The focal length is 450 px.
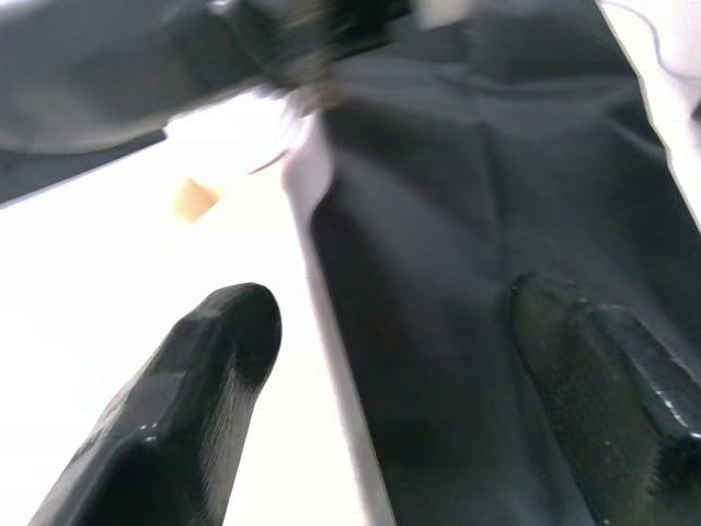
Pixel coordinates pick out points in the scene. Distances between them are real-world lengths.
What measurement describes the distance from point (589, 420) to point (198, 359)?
62 mm

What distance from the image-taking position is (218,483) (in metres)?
0.07

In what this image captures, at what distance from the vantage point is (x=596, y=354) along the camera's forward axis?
0.07m

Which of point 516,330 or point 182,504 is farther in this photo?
point 516,330

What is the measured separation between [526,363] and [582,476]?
1.00 inches

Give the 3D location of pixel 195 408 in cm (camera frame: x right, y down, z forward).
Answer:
(-2.2, 2.0, 6.0)

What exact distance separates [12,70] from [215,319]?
2.59 inches

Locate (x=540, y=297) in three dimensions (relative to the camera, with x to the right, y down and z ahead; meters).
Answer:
(0.035, 0.007, 0.085)

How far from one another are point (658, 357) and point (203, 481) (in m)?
0.07

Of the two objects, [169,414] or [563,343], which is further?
[563,343]

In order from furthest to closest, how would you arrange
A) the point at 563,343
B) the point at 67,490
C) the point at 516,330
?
the point at 516,330, the point at 563,343, the point at 67,490

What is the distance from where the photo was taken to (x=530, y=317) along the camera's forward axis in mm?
89

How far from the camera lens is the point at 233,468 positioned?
77 millimetres

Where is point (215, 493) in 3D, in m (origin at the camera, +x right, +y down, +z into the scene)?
(-0.021, 0.034, 0.066)

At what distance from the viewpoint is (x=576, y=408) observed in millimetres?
75

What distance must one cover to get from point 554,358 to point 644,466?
0.079 ft

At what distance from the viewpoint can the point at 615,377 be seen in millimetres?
64

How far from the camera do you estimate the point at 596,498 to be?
0.07 metres

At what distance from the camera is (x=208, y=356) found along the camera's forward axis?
0.220 ft

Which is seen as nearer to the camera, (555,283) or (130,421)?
(130,421)

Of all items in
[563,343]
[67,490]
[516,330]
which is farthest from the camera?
[516,330]

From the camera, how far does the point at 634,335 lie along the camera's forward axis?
67mm
